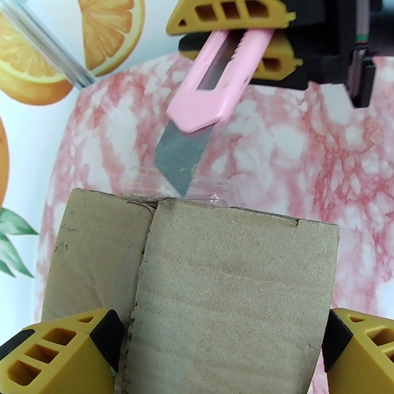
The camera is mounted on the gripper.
(1) How far forward, along the gripper's axis, is the blade seen at (178, 161) from the tips of the jaws? (in cm) Tell me briefly.
Solution: Around 1.8 cm to go.
(2) Lateral shift needed to align the end effector with the pink utility knife seen at (216, 84)? (in cm) Answer in a sentence.
Solution: That's 0.5 cm to the right.
(3) Fingertips to the express box seen at (230, 287): how far? (in cm) Answer in a sentence.
Solution: I'd put it at 2.2 cm.
(4) Would the tool's pointing direction hit within 3 cm of the blade seen at (178, 161)? (Y/N)
Solution: N
(5) Looking through the gripper camera, what's the vertical distance between the gripper's aim line and the pink utility knife seen at (216, 84)? (in cm) Answer in a sentence.
Solution: The pink utility knife seen at (216, 84) is 7.9 cm up.
(6) How far forward of the tool tip is the pink utility knife seen at (216, 84), along the tool axis? (in cm) Tell me briefly.
Solution: 3.8 cm more.
